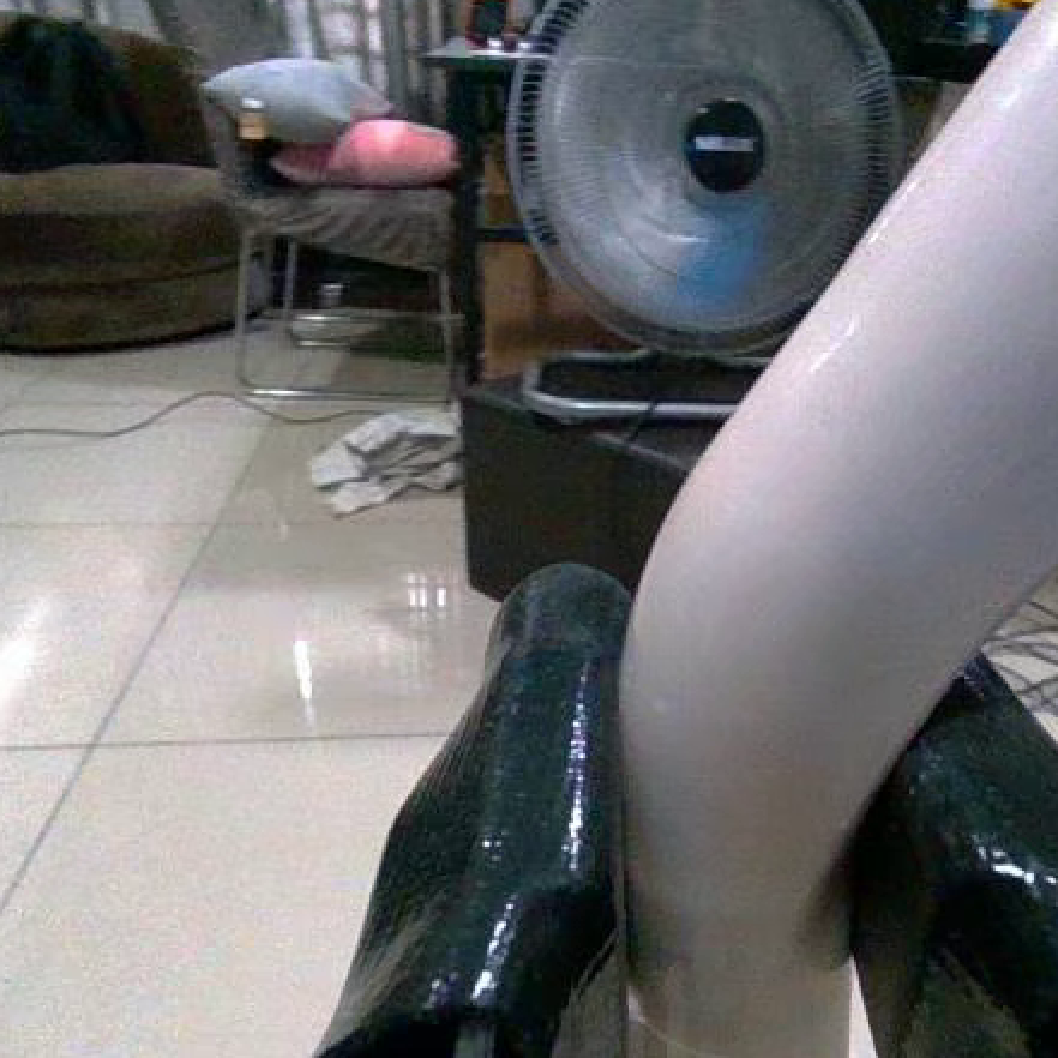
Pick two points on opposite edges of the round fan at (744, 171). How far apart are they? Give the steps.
Real span ≈ 41.8 cm
Opposite edges: (512, 171), (888, 171)
Span in pixels = 888 − 512 = 376 px
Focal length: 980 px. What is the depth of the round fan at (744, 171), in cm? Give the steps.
Distance from the camera = focal length × real span / span in pixels = 980 × 41.8 / 376 = 108.9 cm
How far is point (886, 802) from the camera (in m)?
0.065
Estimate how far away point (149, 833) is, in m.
0.933
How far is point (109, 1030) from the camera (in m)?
0.767
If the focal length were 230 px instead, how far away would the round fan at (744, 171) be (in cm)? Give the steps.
Distance from the camera = focal length × real span / span in pixels = 230 × 41.8 / 376 = 25.6 cm
